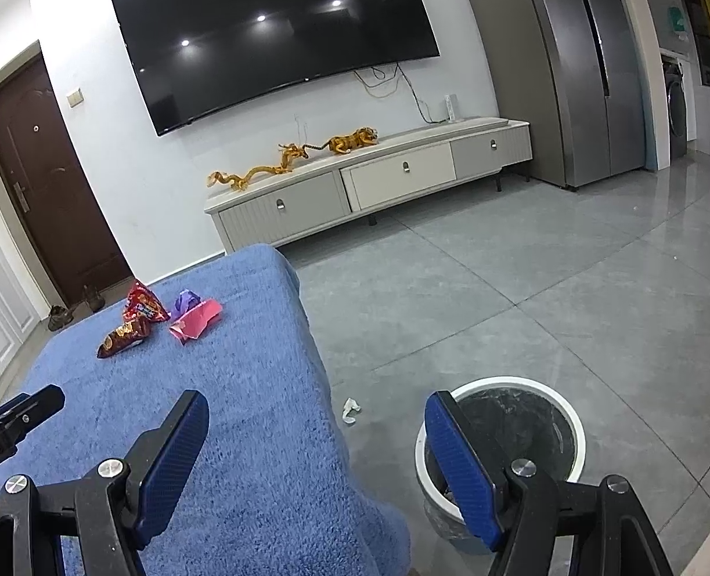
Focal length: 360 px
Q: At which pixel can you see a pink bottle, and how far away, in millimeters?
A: This image doesn't seem to have a pink bottle in it.
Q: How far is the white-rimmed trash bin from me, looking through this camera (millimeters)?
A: 495 mm
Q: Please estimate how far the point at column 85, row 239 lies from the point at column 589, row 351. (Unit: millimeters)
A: 2922 mm
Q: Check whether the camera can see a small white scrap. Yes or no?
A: yes
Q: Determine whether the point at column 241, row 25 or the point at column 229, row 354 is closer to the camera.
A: the point at column 229, row 354
